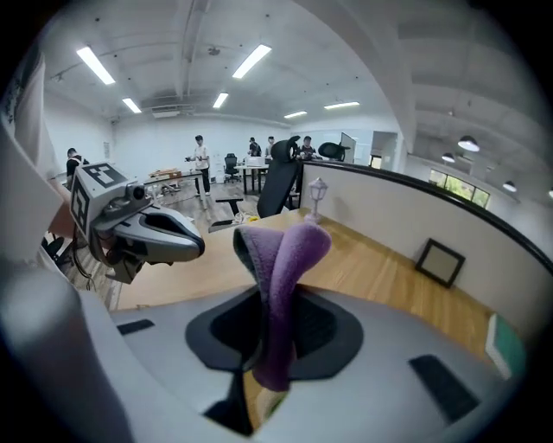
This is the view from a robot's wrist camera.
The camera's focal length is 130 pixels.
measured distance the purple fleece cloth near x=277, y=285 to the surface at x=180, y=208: 338 cm
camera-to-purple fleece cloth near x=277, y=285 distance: 9 cm
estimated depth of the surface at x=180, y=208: 262 cm
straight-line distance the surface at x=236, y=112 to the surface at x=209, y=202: 423 cm
